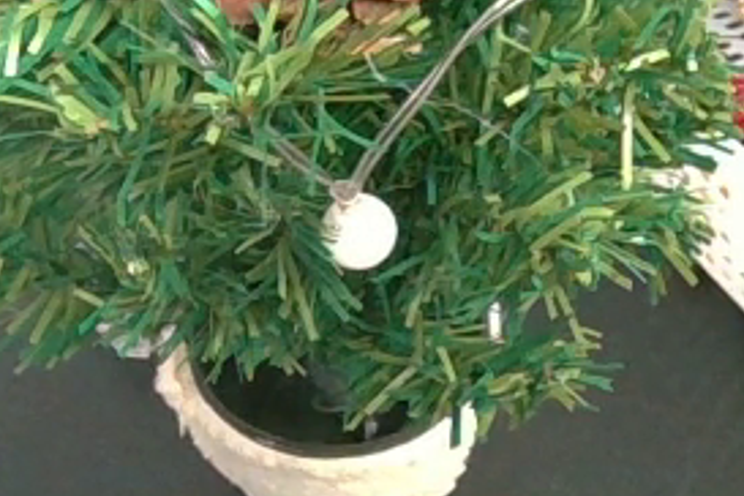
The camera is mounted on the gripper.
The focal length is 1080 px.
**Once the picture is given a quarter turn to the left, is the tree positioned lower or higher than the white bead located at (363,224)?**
Lower

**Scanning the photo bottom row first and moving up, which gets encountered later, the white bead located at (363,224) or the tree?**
The tree

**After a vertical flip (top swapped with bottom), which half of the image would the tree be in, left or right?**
Left

